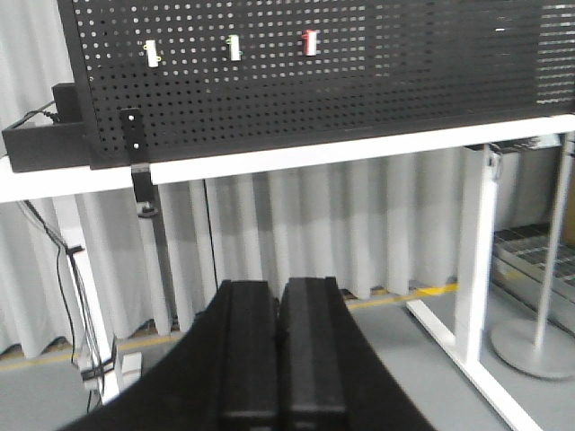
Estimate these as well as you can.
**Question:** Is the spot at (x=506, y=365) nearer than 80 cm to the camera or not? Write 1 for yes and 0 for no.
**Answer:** 0

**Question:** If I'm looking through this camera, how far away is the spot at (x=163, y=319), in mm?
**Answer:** 1588 mm

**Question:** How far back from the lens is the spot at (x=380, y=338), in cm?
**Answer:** 158.0 cm

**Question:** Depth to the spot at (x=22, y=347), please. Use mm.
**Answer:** 1532 mm

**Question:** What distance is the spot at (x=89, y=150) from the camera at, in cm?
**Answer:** 71.3 cm

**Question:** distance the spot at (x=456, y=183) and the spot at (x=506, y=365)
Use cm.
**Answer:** 65.8 cm

